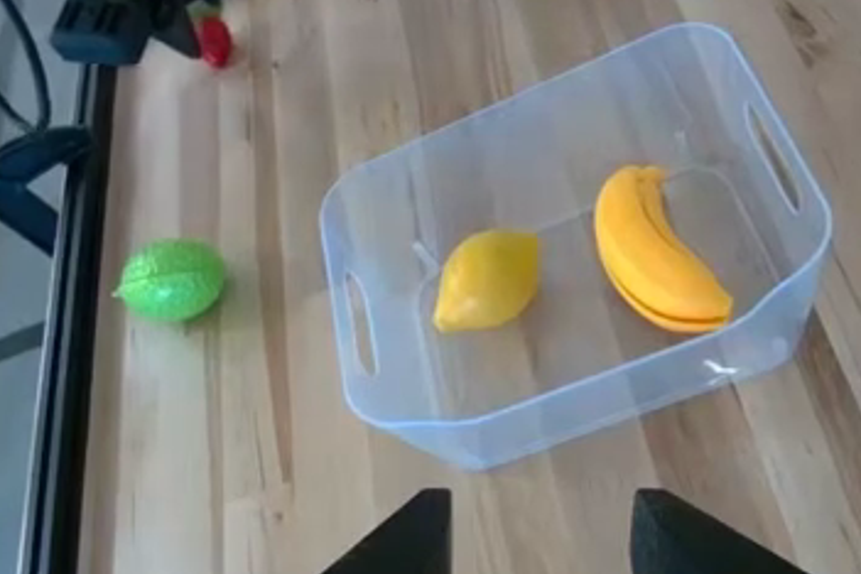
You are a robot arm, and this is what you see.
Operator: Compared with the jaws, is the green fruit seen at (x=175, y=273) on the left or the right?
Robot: left
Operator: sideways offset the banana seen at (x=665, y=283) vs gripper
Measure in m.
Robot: right by 0.065 m
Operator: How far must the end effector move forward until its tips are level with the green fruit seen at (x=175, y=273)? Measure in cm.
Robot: 34.9 cm
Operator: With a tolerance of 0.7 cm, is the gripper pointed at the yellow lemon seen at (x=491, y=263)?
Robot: no
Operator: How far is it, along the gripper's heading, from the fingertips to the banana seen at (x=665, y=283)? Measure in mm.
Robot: 235 mm
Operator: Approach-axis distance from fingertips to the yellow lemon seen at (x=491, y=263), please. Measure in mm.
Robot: 278 mm
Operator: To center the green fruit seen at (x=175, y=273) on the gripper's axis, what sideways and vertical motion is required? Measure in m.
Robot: left by 0.187 m, down by 0.034 m
